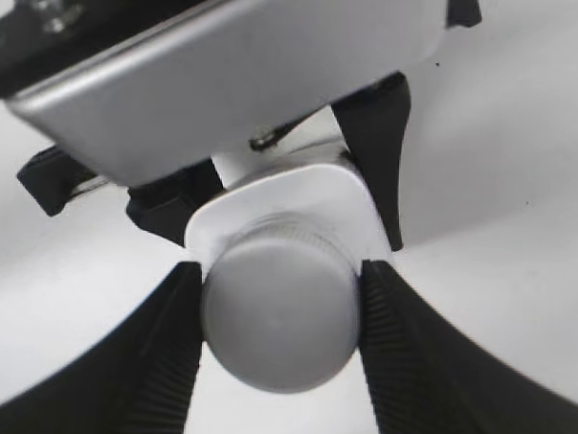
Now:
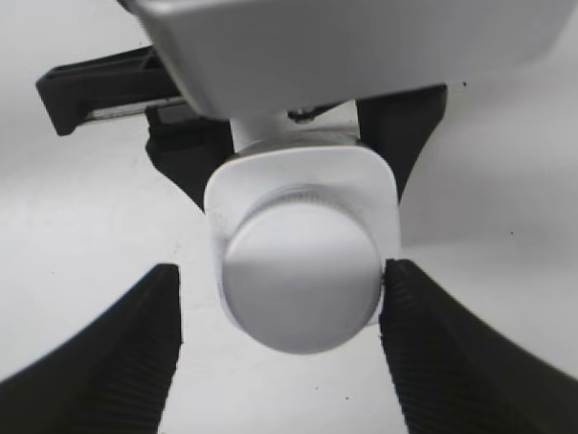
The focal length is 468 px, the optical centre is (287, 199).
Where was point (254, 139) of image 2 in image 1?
[243, 171]
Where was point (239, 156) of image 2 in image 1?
[208, 200]
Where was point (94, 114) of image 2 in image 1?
[79, 188]
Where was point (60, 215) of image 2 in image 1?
[85, 283]
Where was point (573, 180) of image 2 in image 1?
[577, 134]
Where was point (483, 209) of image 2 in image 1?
[491, 185]
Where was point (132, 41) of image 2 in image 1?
hidden
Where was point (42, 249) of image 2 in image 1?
[76, 320]
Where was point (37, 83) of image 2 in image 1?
[19, 175]
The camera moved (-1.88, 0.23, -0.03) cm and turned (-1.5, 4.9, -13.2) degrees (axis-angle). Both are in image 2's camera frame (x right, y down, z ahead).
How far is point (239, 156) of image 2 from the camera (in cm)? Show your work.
In image 1: (208, 200)
Lens distortion: small
Corrected for the turn = (208, 200) rotated by (1.5, -4.9, 13.2) degrees = (170, 165)
Parallax in x = 170 - 239 = -69 px
Pixels from centre = 170 - 287 = -117 px
Depth = (focal length * move right - pixels from centre * move ahead) / parallax = (468 * (-1.88) - (-117) * (-0.03)) / (-69) = (-879.84 - 3.51) / (-69) = -883.35 / (-69) = 12.8 cm
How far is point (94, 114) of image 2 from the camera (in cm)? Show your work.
In image 1: (79, 188)
Lens distortion: small
Corrected for the turn = (79, 188) rotated by (1.5, -4.9, 13.2) degrees = (39, 121)
Parallax in x = 39 - 94 = -55 px
Pixels from centre = 39 - 287 = -248 px
Depth = (focal length * move right - pixels from centre * move ahead) / parallax = (468 * (-1.88) - (-248) * (-0.03)) / (-55) = (-879.84 - 7.44) / (-55) = -887.28 / (-55) = 16.1 cm
